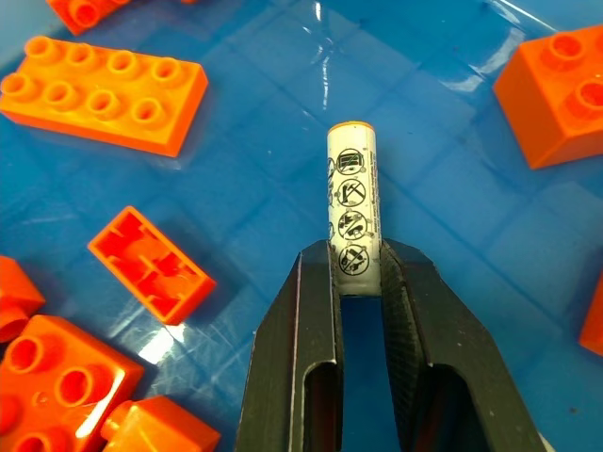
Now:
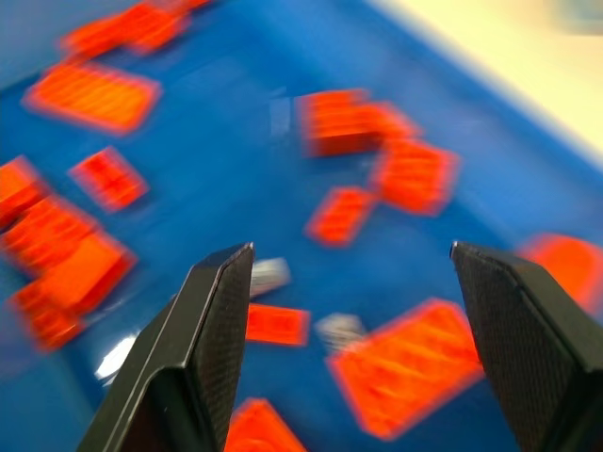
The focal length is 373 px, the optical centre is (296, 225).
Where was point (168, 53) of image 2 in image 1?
out of view
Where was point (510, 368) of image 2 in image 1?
on the gripper
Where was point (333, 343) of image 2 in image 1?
out of view
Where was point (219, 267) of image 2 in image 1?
on the gripper
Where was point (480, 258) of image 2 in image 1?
on the gripper
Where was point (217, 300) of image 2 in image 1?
on the gripper
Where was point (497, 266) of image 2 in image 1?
on the gripper
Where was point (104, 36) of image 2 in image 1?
out of view
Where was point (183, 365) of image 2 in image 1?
on the gripper
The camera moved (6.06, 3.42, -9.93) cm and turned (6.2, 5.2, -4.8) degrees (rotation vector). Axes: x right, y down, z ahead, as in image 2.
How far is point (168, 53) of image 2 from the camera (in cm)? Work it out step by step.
In image 1: out of view, so can't triangulate
Depth by eye: about 24.5 cm
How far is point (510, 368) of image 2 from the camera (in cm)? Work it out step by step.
In image 1: it moves with the camera, so can't triangulate
Depth by eye: about 7.4 cm
